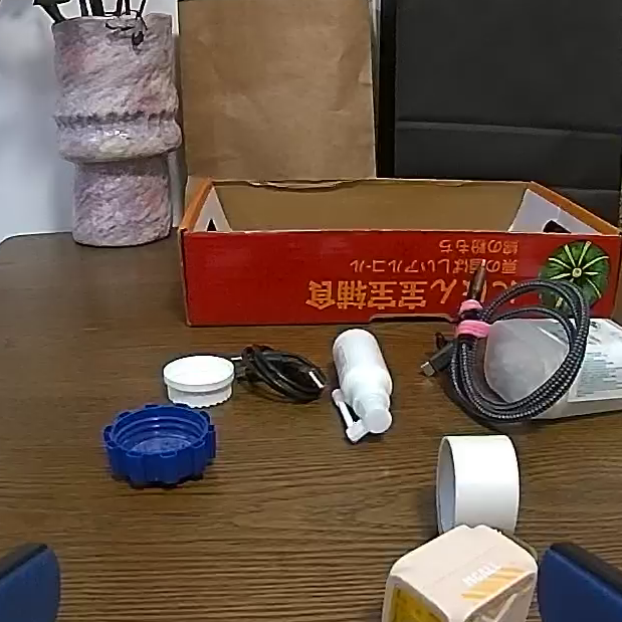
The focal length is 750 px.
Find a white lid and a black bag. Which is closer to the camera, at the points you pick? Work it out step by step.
White lid: pixel (195, 380), depth ~ 42.6 cm
Black bag: pixel (502, 44), depth ~ 70.2 cm
Compare the depths: 42.6 < 70.2
Closer: white lid
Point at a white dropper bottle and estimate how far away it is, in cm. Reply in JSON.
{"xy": [363, 389], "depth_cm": 40.0}
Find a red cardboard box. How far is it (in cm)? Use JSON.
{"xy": [357, 248], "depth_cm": 52.4}
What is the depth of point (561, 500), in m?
0.338
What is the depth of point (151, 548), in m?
0.309
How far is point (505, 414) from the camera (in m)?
0.388
